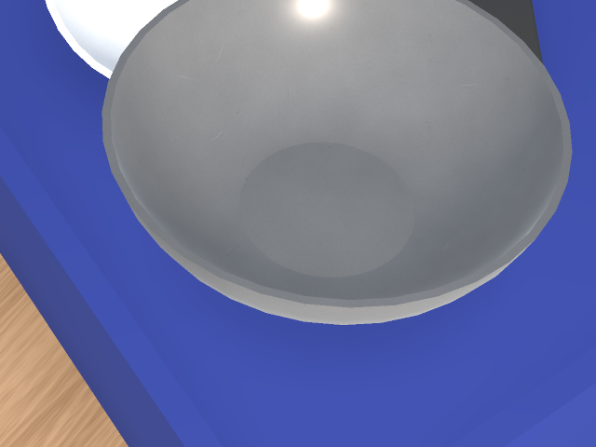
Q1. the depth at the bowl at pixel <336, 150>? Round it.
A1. 54 cm.

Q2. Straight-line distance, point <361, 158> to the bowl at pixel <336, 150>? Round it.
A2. 1 cm.

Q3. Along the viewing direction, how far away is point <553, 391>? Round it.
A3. 39 cm.

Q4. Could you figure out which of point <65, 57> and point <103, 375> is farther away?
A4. Point <65, 57>.

